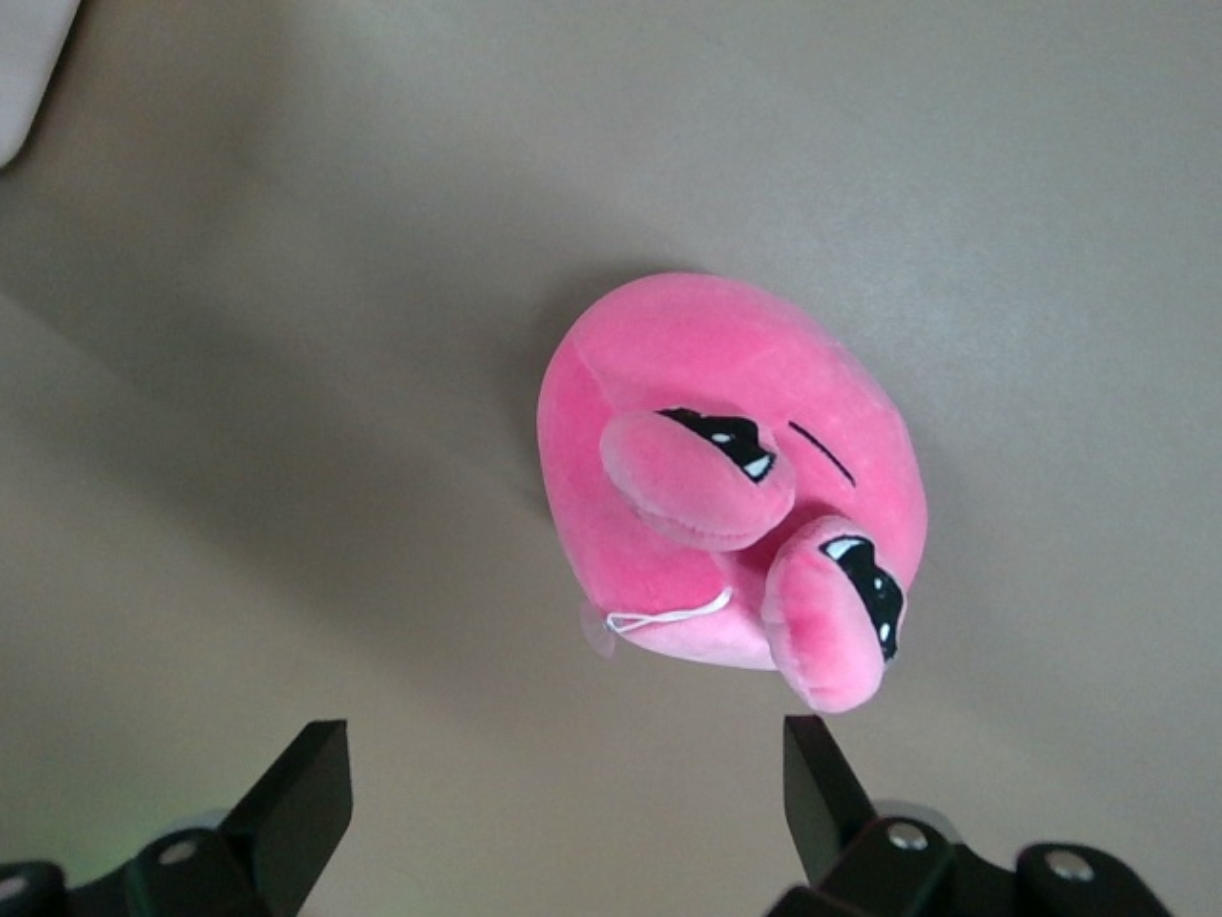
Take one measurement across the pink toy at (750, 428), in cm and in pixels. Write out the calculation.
True size ≈ 14.5 cm
Opposite edges: (669, 654), (794, 307)
Apparent size = √((794 − 669)² + (654 − 307)²) = 369 px
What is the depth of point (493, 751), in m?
0.465
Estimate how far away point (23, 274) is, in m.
0.442
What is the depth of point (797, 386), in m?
0.265
